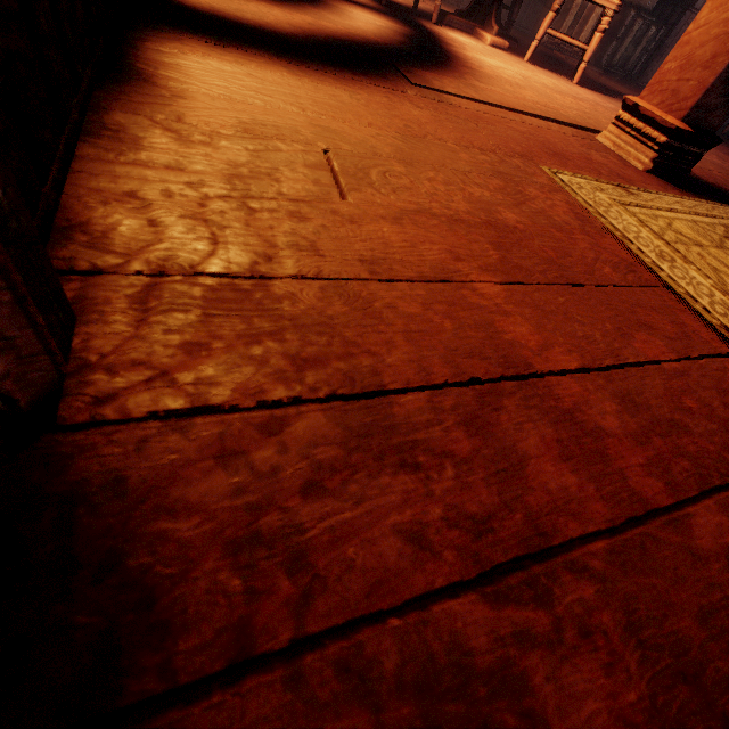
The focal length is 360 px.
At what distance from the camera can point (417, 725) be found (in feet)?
0.94

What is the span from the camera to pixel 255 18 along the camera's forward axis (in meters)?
1.54

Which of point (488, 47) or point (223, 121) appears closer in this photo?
point (223, 121)

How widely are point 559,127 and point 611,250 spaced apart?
4.22ft

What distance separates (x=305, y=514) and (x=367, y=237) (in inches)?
21.0

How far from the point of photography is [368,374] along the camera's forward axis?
1.63 ft

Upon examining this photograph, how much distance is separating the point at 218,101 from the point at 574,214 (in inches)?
41.4

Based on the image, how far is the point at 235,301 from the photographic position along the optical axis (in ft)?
1.68

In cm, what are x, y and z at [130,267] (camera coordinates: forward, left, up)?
(50, 32, 13)

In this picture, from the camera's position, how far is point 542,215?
3.42 feet

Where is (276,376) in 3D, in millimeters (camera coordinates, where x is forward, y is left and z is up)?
(454, 110, -15)

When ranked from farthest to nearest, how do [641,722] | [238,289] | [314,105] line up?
[314,105] → [238,289] → [641,722]

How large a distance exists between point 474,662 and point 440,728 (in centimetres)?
6

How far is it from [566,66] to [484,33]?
1.42 m

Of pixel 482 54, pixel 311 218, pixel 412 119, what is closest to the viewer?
pixel 311 218

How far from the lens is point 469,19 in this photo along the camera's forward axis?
3369mm

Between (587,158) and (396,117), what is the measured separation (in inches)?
37.8

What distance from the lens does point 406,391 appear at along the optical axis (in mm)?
497

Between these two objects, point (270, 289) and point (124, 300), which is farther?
point (270, 289)

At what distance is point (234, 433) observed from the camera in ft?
1.29

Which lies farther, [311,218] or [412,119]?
[412,119]

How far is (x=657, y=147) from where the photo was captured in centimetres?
172

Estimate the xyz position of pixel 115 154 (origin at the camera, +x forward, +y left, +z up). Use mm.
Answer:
(654, 446, 377)
